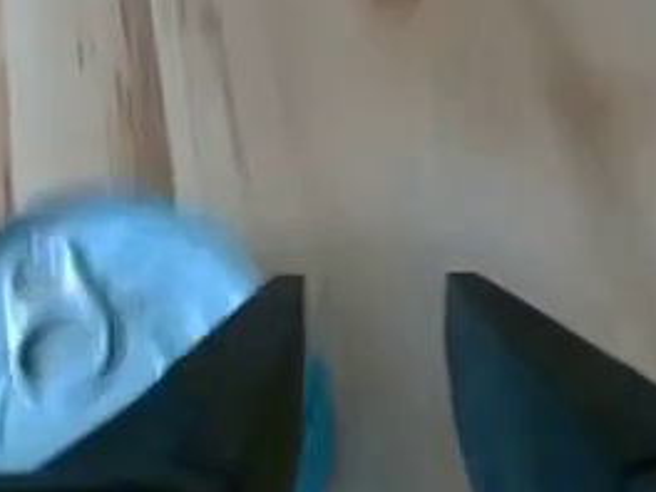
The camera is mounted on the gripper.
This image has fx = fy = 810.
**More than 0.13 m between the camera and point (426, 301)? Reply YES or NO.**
YES

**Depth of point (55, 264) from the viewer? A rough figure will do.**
about 0.16 m

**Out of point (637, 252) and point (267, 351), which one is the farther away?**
point (637, 252)

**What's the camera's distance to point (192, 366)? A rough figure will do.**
about 0.08 m

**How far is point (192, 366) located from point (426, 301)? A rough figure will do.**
about 0.10 m

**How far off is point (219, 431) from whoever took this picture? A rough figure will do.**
about 0.06 m

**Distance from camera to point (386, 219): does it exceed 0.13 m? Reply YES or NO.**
YES

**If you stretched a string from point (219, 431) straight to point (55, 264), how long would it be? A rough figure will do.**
about 0.10 m

